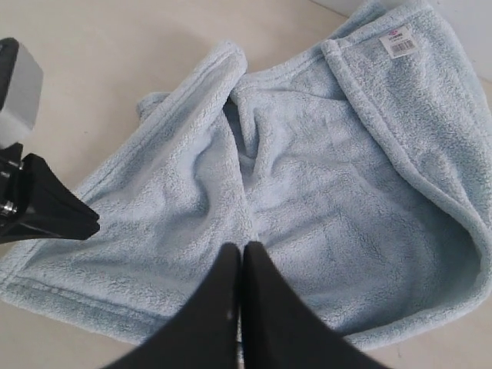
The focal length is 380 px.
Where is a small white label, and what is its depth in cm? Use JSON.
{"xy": [400, 40], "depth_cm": 42.3}
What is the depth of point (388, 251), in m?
0.35
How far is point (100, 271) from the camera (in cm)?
32.9
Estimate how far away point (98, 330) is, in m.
0.31
